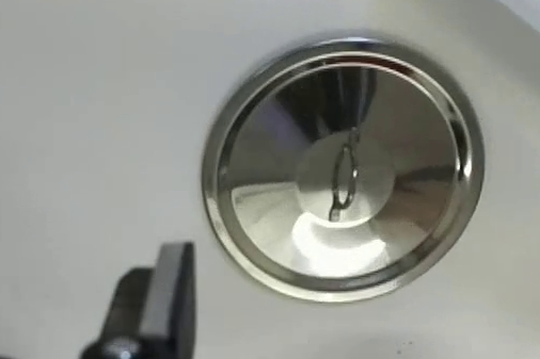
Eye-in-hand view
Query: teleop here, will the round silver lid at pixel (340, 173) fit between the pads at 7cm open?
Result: no
